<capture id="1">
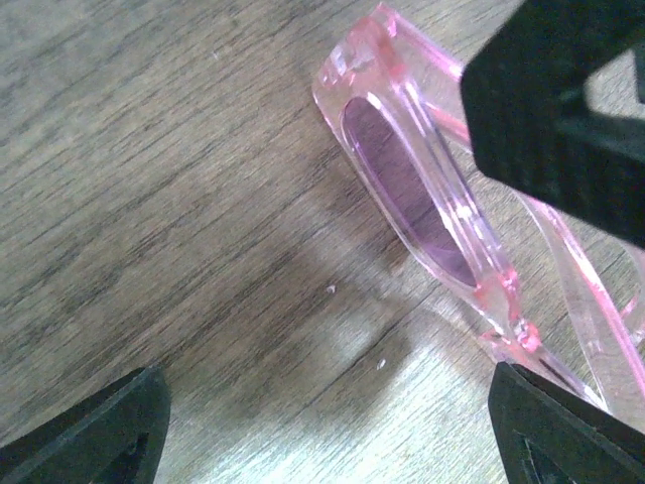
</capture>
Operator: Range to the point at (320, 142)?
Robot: 4.2in.
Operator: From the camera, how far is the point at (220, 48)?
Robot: 3.8in.
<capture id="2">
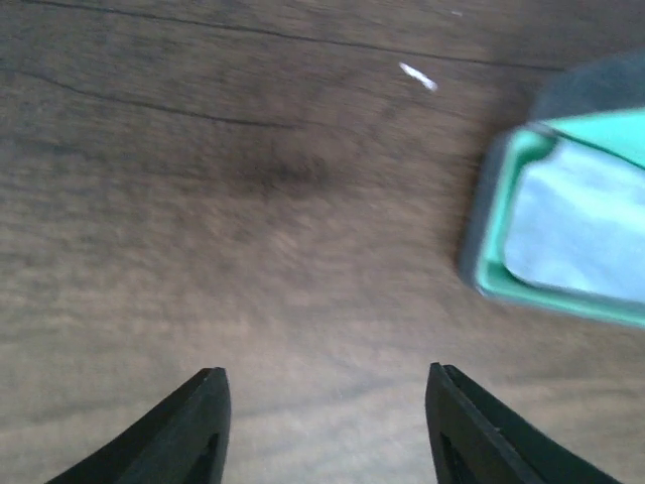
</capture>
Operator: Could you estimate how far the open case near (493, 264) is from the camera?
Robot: 6.4in.
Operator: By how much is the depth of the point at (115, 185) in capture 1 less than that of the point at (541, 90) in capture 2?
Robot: 2.7in.
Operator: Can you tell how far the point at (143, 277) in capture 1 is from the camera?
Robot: 3.8in.
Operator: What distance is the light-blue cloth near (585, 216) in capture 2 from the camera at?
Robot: 6.5in.
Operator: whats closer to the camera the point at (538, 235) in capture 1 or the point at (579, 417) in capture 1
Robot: The point at (579, 417) in capture 1.
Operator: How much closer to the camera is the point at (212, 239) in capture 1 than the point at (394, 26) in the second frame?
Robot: 1.9in.
